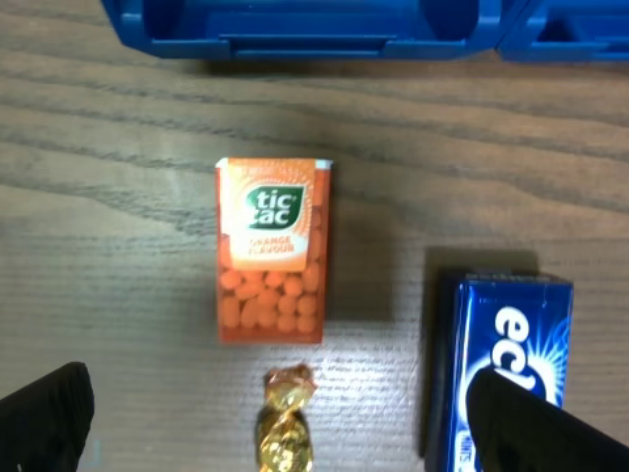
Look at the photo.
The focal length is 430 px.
Seen from the camera, does reaching the gold-wrapped sweet from its left put the hand between the blue pack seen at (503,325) and the gold-wrapped sweet? no
If a cloth is pulled across the picture starting from the left edge, which gets covered first: the blue pack or the gold-wrapped sweet? the gold-wrapped sweet
